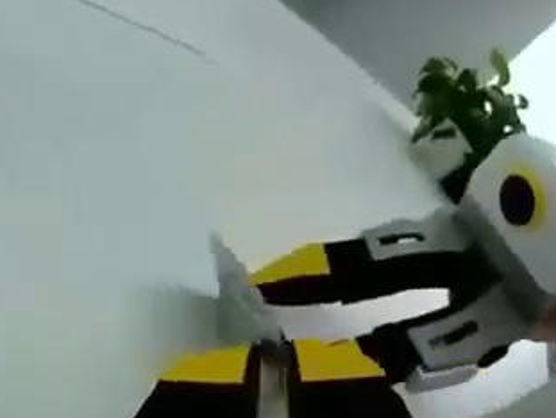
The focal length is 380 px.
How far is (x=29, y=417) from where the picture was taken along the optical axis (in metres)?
0.08

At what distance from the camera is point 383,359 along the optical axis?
0.15 m

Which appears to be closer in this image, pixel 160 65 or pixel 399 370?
pixel 399 370

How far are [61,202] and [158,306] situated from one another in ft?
0.19

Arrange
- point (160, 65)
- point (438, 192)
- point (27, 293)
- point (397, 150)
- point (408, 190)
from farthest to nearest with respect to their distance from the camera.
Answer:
point (438, 192)
point (397, 150)
point (408, 190)
point (160, 65)
point (27, 293)

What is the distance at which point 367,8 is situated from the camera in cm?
255.1

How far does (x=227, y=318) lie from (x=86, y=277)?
61mm

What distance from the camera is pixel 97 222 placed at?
147 millimetres

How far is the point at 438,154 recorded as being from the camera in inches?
33.53

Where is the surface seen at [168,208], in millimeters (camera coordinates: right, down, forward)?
(-54, 0, 184)

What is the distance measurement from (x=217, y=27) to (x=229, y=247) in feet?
1.06

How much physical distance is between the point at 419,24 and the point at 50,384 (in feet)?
9.26

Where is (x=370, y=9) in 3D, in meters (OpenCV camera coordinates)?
(0.722, -1.500, 2.538)

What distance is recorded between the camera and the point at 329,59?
87.4cm

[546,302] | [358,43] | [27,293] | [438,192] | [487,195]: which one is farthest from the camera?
[358,43]

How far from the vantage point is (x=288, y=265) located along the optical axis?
180 millimetres

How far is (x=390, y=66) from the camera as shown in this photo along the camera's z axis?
8.059 feet

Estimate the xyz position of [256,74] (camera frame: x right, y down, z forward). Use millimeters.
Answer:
(-24, -151, 407)

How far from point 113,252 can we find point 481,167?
0.18 metres

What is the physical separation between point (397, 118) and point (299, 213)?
0.91m

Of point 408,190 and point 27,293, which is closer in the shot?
point 27,293

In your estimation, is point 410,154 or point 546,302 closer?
point 546,302

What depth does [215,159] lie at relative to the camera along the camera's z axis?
0.24 metres
